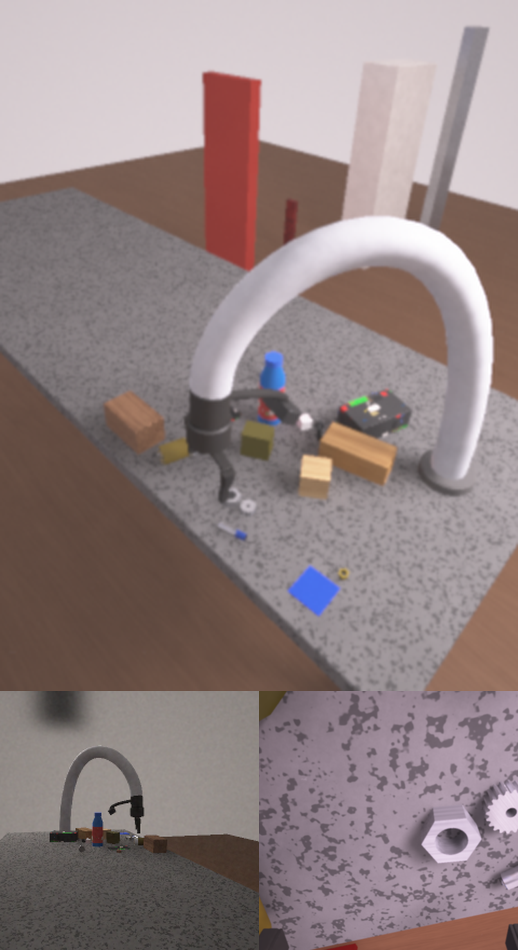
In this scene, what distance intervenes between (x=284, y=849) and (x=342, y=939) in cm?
8.3

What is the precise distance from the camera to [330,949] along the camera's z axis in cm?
162.8

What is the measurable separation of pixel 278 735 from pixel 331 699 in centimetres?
2.9

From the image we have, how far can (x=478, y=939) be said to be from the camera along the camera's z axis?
1549 millimetres

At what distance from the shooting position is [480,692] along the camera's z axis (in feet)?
0.375

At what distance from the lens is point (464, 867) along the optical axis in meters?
0.165

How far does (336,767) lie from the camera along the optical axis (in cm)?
13.7

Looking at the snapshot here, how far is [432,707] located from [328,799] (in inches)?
2.60

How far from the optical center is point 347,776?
139 millimetres

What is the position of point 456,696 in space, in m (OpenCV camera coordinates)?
(0.028, -0.051, 0.116)

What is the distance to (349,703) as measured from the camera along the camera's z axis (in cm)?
12.1

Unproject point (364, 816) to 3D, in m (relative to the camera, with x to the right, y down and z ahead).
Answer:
(-0.012, -0.002, 0.150)

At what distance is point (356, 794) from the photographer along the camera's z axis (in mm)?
144

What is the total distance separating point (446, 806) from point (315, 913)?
0.113 meters

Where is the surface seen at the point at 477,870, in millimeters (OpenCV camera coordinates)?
(53, 30, 166)

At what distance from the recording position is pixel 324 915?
0.193 metres

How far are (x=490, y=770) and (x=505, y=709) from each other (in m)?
0.028
